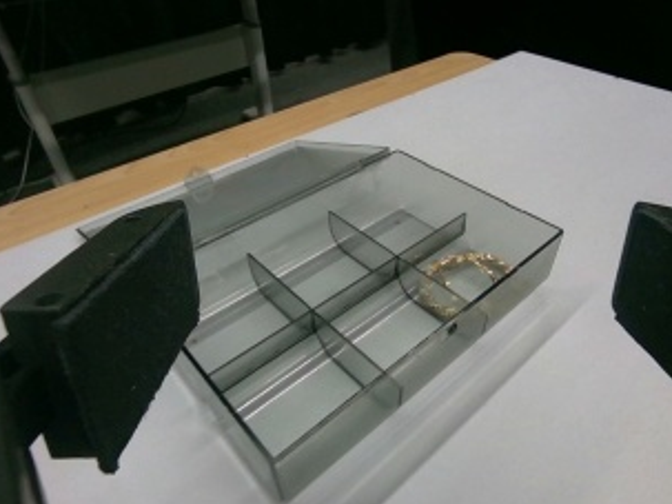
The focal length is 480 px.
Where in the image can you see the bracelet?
(466,278)

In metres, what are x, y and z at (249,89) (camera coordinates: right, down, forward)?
(-0.416, -0.789, 2.367)

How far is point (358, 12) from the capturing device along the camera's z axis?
2594 mm

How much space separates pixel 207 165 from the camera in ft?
1.492

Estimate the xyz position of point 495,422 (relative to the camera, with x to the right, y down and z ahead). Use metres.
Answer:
(0.072, 0.077, 0.214)

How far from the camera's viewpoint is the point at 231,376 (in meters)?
0.227

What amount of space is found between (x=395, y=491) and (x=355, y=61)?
108.81 inches

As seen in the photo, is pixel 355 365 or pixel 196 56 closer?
pixel 355 365

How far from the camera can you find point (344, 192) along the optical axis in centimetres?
31.0

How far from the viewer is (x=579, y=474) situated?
19.2cm

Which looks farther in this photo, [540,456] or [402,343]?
[402,343]

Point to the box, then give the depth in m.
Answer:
(367, 422), 0.202 m

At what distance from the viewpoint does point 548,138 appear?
41.7cm

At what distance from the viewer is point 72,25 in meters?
1.614

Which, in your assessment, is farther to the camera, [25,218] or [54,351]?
[25,218]

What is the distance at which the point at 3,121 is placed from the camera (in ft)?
4.961

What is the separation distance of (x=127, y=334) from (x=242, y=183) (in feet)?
1.050

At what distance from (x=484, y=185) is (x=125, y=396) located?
335 millimetres

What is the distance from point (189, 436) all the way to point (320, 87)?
2363mm
